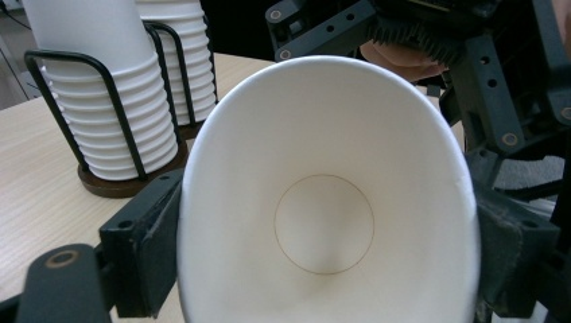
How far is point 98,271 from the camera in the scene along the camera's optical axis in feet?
0.186

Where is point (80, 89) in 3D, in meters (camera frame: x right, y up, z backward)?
(-0.156, 0.055, -0.221)

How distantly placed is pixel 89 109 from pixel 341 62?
0.748ft

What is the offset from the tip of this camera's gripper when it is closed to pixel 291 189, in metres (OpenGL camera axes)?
(-0.007, -0.004, -0.009)

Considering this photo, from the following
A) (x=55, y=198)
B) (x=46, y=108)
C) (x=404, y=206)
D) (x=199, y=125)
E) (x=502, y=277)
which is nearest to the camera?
(x=502, y=277)

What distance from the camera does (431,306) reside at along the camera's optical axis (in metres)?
0.072

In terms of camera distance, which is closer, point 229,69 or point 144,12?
point 144,12

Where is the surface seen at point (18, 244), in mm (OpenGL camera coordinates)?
(-210, -65, -229)

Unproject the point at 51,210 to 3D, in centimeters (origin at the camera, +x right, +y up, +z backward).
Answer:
(-20.7, -4.3, -25.8)

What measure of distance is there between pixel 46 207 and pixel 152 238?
269 mm

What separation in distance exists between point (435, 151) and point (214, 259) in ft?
0.223

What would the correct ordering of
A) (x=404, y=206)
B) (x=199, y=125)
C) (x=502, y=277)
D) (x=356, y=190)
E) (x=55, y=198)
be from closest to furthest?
(x=502, y=277) < (x=404, y=206) < (x=356, y=190) < (x=55, y=198) < (x=199, y=125)

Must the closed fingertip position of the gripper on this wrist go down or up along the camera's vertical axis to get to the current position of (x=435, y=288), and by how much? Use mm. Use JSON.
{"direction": "down", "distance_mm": 25}

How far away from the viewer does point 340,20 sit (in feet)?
0.426

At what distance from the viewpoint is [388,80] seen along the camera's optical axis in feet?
0.253

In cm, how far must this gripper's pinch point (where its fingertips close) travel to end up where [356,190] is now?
1.9

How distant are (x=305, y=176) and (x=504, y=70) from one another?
95 mm

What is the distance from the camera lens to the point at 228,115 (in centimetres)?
8.0

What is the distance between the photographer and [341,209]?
0.120 meters

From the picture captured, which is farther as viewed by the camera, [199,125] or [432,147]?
[199,125]

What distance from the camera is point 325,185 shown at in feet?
0.396

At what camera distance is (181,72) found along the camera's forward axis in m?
0.309

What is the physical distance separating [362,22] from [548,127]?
3.29 inches

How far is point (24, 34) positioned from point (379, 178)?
1884 millimetres

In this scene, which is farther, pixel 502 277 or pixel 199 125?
pixel 199 125

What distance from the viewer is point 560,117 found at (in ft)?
0.341

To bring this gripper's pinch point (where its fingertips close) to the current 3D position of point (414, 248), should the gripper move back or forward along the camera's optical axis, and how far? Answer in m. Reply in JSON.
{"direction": "back", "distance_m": 0.029}
